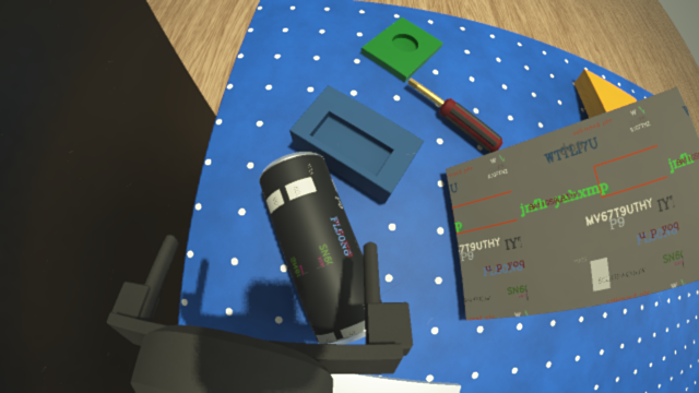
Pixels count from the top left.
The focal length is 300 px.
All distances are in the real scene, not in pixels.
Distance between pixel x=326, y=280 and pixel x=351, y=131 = 12 centimeters
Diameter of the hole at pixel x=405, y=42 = 3 centimeters
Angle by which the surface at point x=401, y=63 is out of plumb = 90°
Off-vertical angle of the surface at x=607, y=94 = 78°
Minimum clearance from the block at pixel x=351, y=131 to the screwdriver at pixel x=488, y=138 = 5 centimeters
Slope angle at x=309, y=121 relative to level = 1°
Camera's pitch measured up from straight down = 16°
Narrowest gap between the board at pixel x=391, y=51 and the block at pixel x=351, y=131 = 7 centimeters
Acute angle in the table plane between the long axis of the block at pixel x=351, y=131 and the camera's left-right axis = 33°
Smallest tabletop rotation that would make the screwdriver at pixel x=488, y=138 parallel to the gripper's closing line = 39°
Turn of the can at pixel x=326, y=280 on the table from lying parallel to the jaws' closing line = 68°
